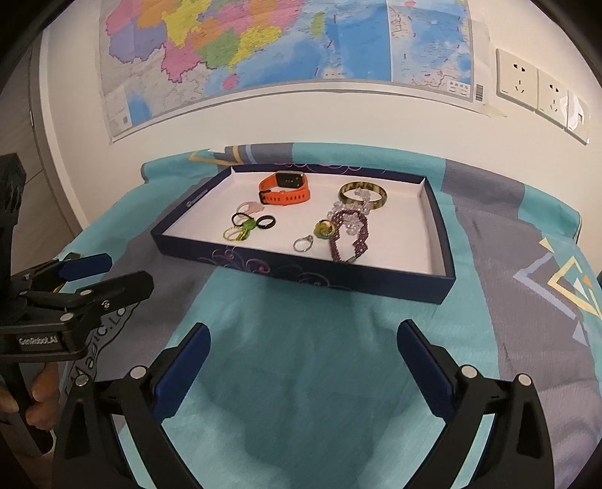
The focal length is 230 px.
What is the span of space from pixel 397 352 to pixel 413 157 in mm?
301

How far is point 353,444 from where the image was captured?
9.7 cm

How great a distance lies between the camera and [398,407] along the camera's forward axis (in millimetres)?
109

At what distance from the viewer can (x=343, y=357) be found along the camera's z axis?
0.459 feet

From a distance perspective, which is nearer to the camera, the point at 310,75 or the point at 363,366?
the point at 363,366

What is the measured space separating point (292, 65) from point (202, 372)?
0.418 m

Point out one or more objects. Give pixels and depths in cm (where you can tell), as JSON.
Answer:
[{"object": "cloth-covered table", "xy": [301, 376], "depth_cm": 13.3}, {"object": "purple beaded bracelet", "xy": [348, 237]}, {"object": "dark blue tray", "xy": [376, 287], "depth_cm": 16.7}, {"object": "horn-patterned bangle", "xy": [381, 192]}, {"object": "orange watch", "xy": [284, 188]}]

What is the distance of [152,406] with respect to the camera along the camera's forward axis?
0.052 m

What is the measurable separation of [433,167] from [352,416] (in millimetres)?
351

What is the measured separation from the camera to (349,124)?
0.320m

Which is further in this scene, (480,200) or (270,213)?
(480,200)

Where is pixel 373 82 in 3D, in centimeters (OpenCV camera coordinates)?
(10.7, -26.9, 26.0)

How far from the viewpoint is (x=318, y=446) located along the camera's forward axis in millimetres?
98

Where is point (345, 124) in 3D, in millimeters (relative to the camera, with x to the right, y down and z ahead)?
(69, -219, 322)

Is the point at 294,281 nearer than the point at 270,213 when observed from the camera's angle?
Yes

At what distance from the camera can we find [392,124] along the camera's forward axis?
0.973 feet

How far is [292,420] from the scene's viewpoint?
11.2 cm

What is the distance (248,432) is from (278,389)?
3.5cm
